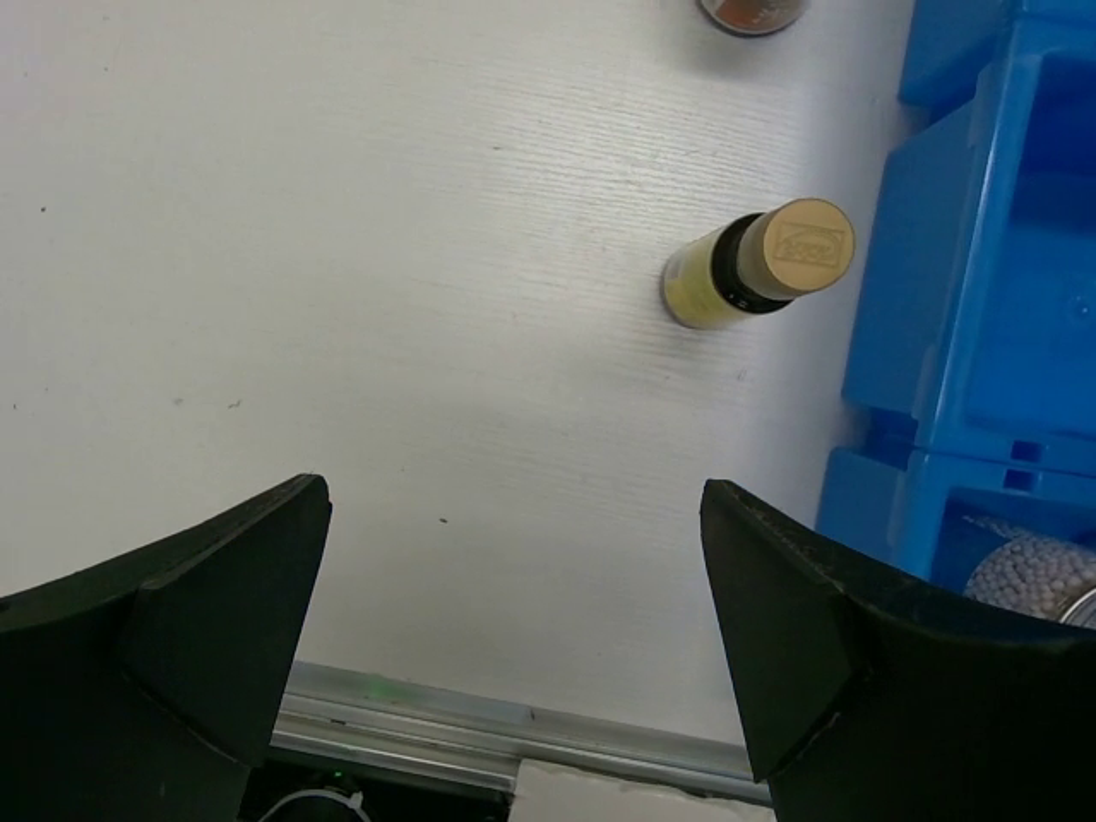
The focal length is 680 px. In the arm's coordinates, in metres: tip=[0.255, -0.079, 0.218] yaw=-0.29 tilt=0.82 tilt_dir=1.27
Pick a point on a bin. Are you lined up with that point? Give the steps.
Bin: pixel (976, 257)
Going straight down, the gripper lands at: (524, 421)
Offset right in the image ≈ 0.163 m
Offset up in the image ≈ 0.066 m
Image right, in the arm's axes = (cos(yaw), sin(yaw)) = (cos(-0.29), sin(-0.29)) = (0.958, -0.286)
Image up, in the arm's axes = (-sin(yaw), cos(yaw)) = (0.286, 0.958)
Move = offset right * image right + offset up * image up = 0.163 * (0.958, -0.286) + 0.066 * (0.286, 0.958) = (0.175, 0.017) m
Goal = tip + move = (0.255, -0.079) + (0.175, 0.017) = (0.430, -0.062) m
Distance to move = sqrt(0.175^2 + 0.017^2) = 0.176 m
Lined up (within 0.02 m)? 0.176 >= 0.02, so no
